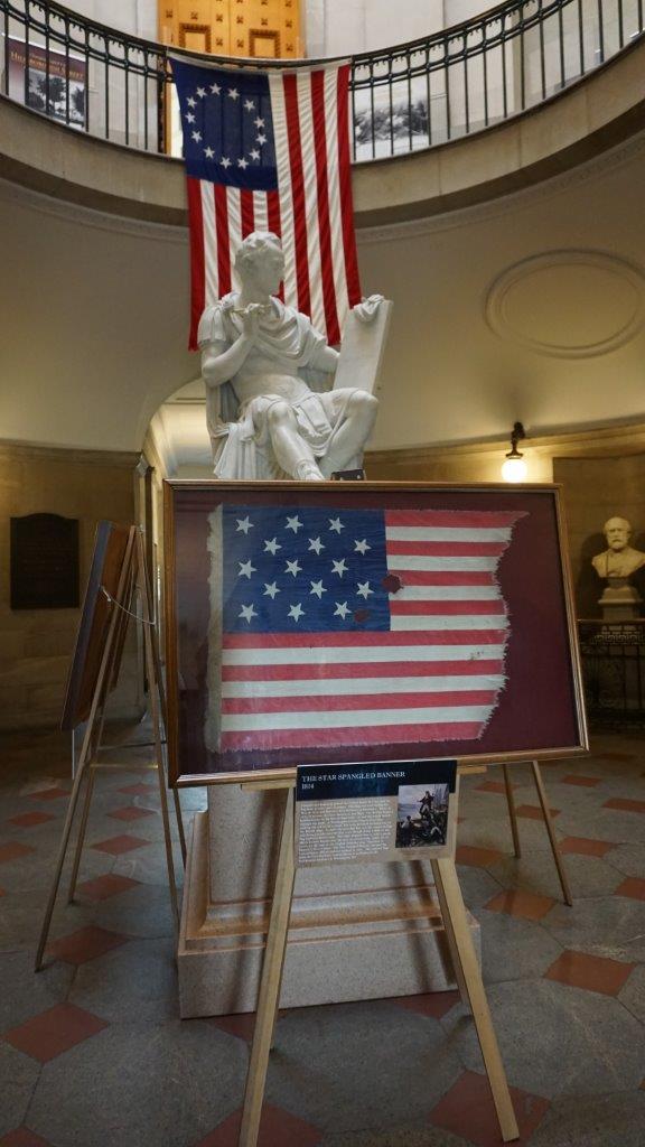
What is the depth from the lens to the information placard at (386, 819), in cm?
141.2
